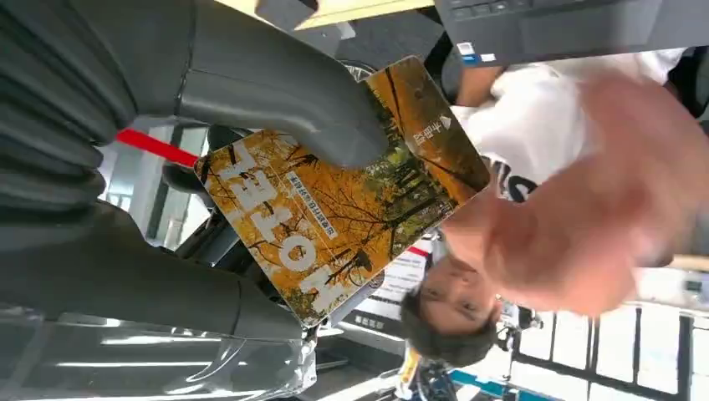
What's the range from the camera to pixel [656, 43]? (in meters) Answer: Estimated at 0.372 meters.
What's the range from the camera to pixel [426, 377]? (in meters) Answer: Estimated at 1.915 meters.
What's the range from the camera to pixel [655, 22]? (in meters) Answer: Estimated at 0.349 meters.
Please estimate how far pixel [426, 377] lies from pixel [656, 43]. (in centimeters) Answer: Around 189.2 centimeters.
